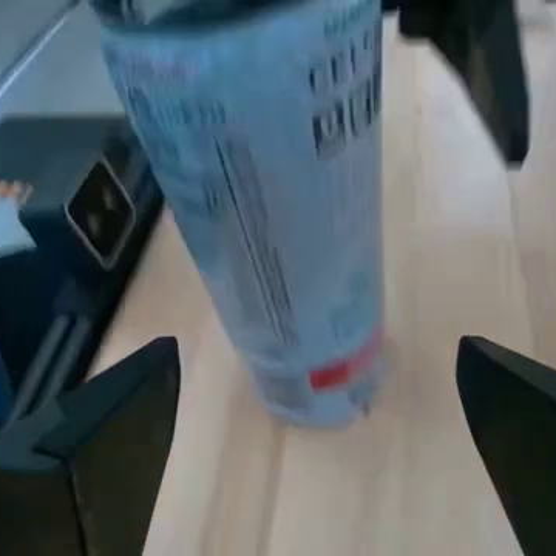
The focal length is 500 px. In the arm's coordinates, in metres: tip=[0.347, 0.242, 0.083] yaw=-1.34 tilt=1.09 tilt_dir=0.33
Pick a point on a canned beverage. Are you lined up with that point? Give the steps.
Canned beverage: pixel (247, 77)
Where the gripper would land if lowered straight down: (351, 492)
Error right in the image ~ -0.003 m
Error up in the image ~ 0.022 m
Image right, in the arm's axes = (cos(yaw), sin(yaw)) = (cos(-1.34), sin(-1.34)) = (0.229, -0.973)
Image up, in the arm's axes = (-sin(yaw), cos(yaw)) = (0.973, 0.229)
Move = error right * image right + error up * image up = -0.003 * (0.229, -0.973) + 0.022 * (0.973, 0.229) = (0.021, 0.008) m
Target = tip + move = (0.347, 0.242) + (0.021, 0.008) = (0.368, 0.250) m
Length of the move = sqrt(0.021**2 + 0.008**2) = 0.022 m
Lined up (within 0.02 m)? 0.022 >= 0.02, so no
